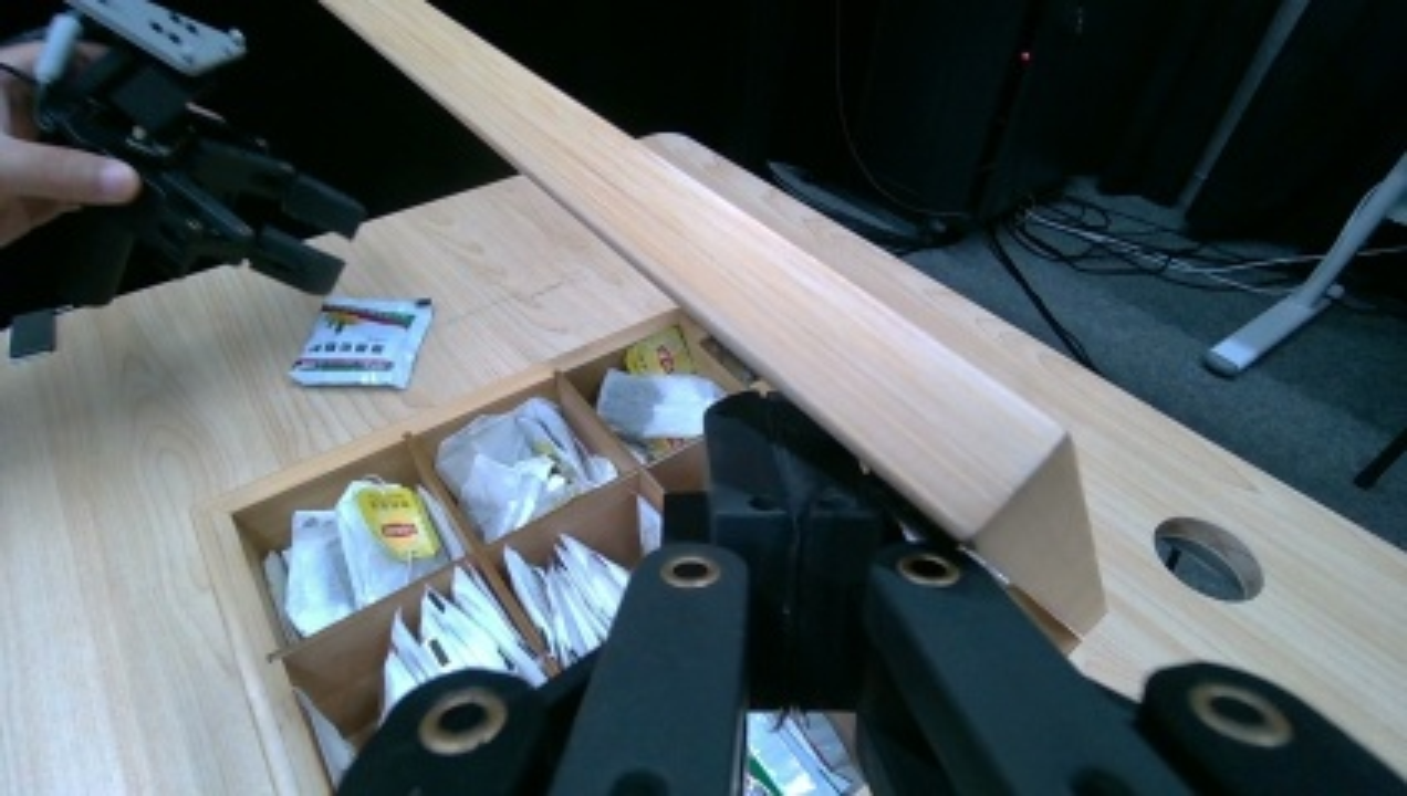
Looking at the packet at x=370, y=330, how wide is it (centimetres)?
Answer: The packet at x=370, y=330: about 6.5 cm.
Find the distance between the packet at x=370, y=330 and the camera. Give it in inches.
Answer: Maybe 17.4 in.
